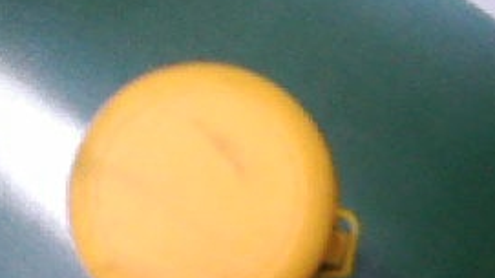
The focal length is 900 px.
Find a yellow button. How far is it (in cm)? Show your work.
Location: (203, 176)
Endpoints: (76, 166), (331, 230)
Size in pixels = √((331 - 76)² + (230 - 166)²) = 263 px
Physical size ≈ 3.4 cm
Distance from the camera = focal length · physical size / size in pixels = 900 · 3.4 / 263 = 11.6 cm
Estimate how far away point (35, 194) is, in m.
0.20
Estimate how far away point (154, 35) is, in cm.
20.7
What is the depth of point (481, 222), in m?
0.20
